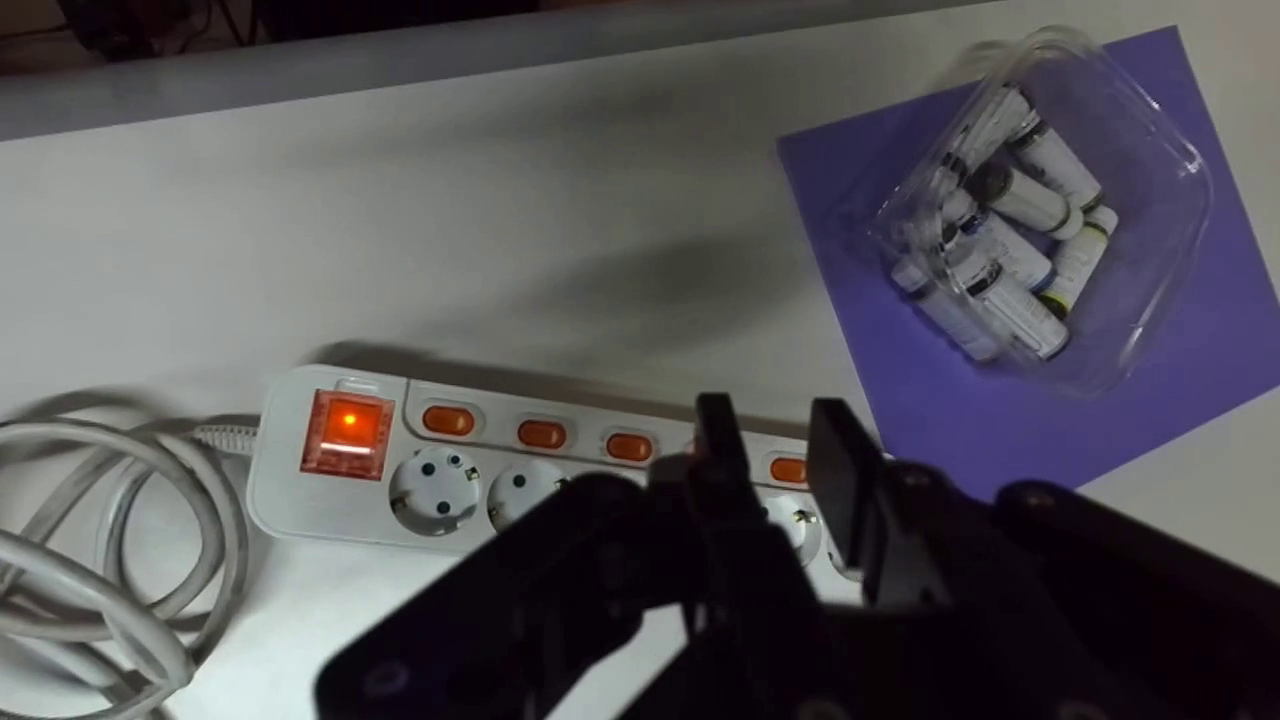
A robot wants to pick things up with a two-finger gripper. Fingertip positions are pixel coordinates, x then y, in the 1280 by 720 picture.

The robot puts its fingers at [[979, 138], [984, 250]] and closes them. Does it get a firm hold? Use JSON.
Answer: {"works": false, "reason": "slips"}

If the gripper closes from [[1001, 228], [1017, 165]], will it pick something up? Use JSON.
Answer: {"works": true}

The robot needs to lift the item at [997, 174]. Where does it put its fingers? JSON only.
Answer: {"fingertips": [[1016, 143], [1025, 253]]}

